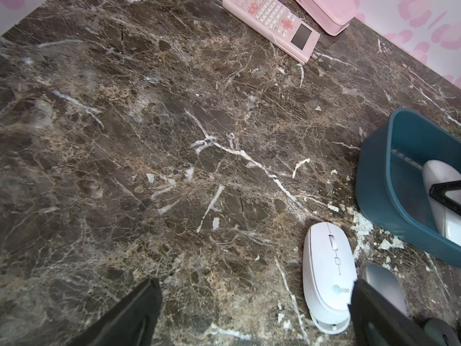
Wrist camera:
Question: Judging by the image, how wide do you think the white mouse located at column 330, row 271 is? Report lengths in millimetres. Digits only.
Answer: 59

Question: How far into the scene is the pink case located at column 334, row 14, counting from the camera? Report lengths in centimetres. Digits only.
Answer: 36.8

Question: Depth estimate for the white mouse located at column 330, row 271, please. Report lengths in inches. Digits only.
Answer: 8.3

